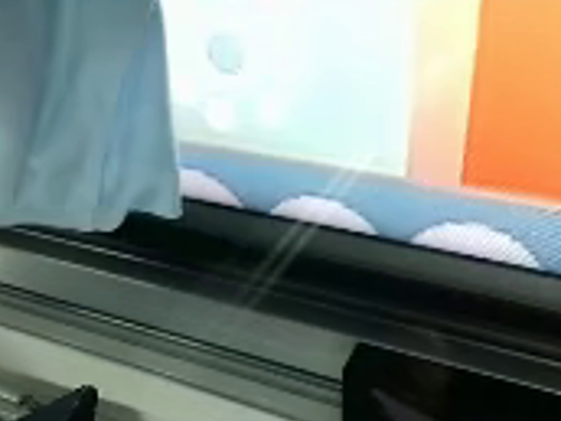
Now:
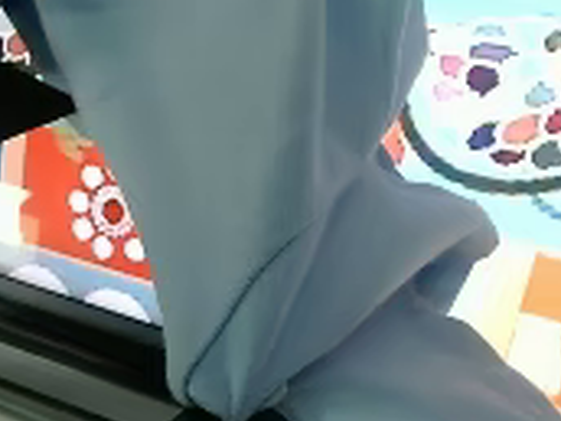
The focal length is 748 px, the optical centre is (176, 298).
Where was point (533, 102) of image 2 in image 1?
out of view
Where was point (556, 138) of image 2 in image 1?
out of view
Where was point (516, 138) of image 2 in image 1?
out of view
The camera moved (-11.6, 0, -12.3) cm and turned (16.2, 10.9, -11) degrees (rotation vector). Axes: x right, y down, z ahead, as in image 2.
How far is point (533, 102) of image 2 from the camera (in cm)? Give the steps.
In image 1: out of view, so can't triangulate
Depth ≈ 34.6 cm
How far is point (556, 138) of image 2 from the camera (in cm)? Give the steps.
In image 1: out of view, so can't triangulate
Depth ≈ 34.6 cm
